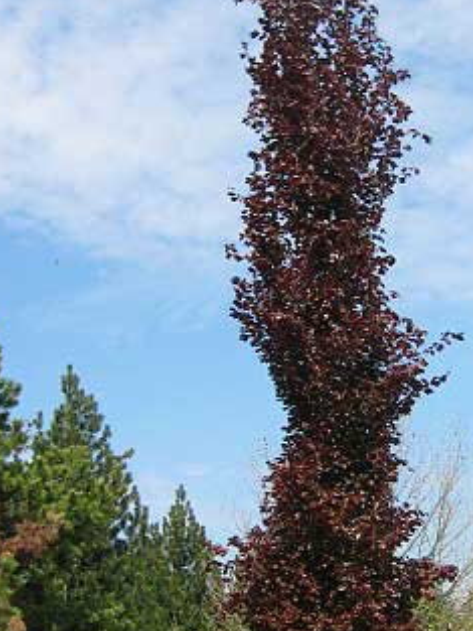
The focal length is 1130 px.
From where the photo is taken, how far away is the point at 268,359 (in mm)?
9941

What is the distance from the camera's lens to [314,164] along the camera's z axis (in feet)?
33.4

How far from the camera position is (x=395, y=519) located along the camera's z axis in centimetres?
916

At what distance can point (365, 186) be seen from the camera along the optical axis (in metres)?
10.2

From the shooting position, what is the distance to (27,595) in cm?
1480

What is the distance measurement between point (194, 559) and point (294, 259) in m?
16.4

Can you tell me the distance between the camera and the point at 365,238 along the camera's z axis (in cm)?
1005

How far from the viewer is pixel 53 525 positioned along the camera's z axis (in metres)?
14.3

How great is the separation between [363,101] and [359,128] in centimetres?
35

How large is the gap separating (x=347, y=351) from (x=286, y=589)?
203 centimetres

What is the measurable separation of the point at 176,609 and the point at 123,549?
10.1 feet

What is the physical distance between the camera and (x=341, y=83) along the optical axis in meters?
10.3

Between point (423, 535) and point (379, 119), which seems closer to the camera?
point (379, 119)

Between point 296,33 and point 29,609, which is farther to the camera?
point 29,609

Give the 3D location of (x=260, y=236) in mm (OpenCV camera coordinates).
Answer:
(219, -699, 10173)

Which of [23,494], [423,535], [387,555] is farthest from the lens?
[423,535]

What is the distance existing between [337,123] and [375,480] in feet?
10.5

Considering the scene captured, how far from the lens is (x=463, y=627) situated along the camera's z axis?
22.6 meters

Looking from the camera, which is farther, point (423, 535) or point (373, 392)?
point (423, 535)

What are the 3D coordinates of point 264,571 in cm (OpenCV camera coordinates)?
(23, 210, 918)

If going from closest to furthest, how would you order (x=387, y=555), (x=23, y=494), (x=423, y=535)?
(x=387, y=555)
(x=23, y=494)
(x=423, y=535)

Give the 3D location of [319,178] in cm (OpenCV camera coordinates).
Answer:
(73, -121, 1008)

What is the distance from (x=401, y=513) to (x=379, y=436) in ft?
2.26
